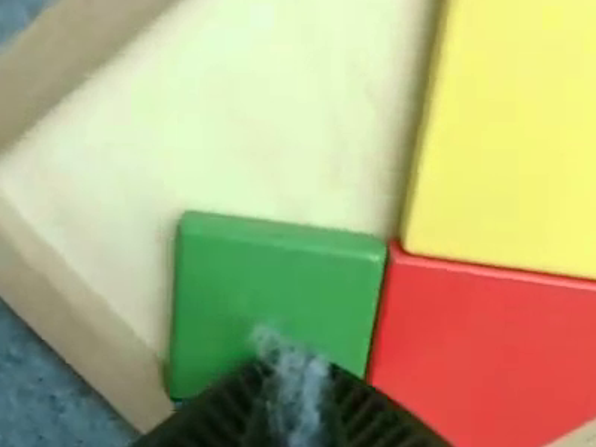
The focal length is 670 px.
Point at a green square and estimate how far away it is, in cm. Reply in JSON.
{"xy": [300, 280], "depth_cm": 10.6}
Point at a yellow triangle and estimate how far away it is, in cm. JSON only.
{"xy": [568, 155], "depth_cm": 9.5}
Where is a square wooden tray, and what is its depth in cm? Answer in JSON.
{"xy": [233, 61], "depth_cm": 9.9}
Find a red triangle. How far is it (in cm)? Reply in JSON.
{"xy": [504, 356], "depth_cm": 11.1}
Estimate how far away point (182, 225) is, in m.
0.104
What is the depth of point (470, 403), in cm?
11.6
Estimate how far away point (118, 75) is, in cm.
10.0
